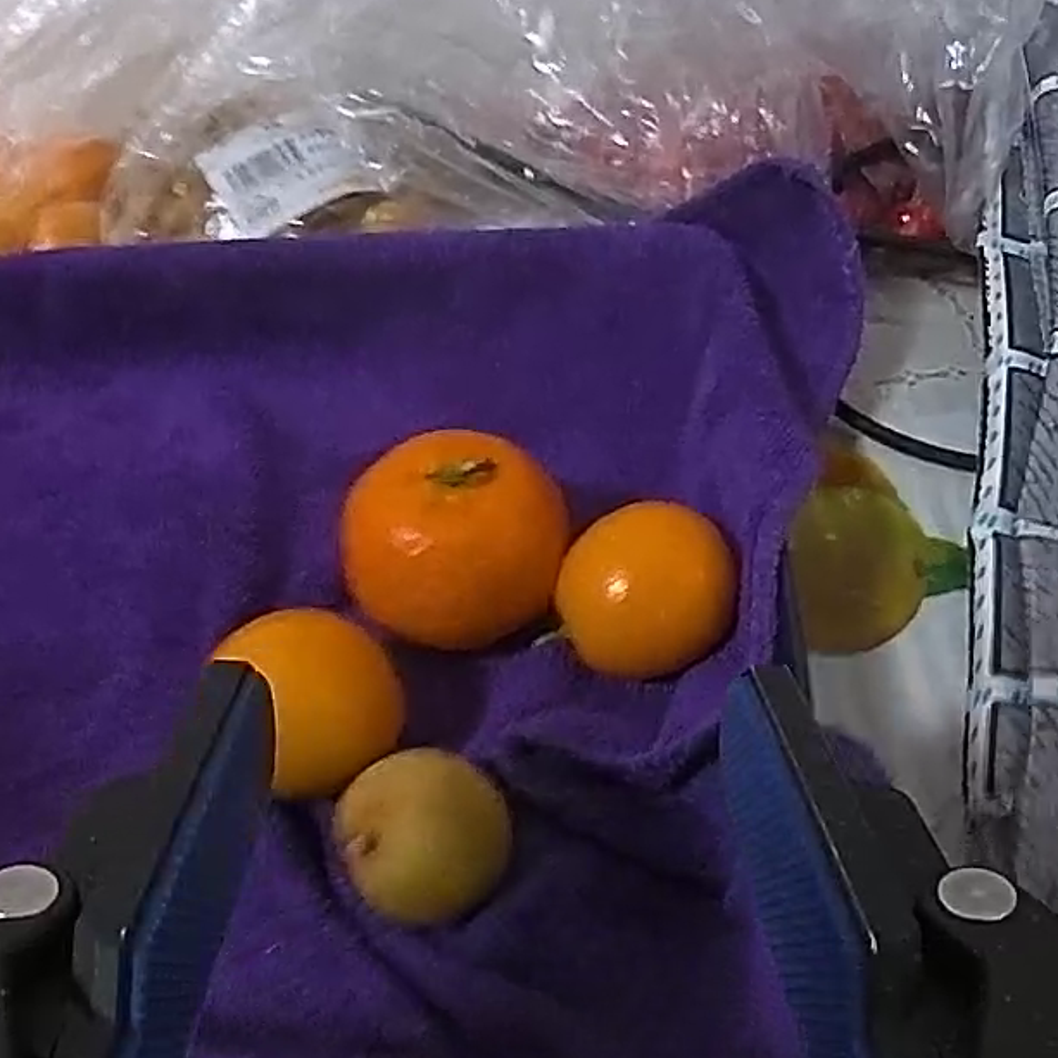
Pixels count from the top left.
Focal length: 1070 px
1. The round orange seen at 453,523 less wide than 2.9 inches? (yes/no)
Yes
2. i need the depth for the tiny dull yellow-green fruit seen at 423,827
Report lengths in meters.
0.150 meters
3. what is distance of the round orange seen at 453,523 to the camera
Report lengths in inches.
7.4 inches
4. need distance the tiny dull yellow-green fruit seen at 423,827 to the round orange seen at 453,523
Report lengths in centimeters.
5.7 centimeters
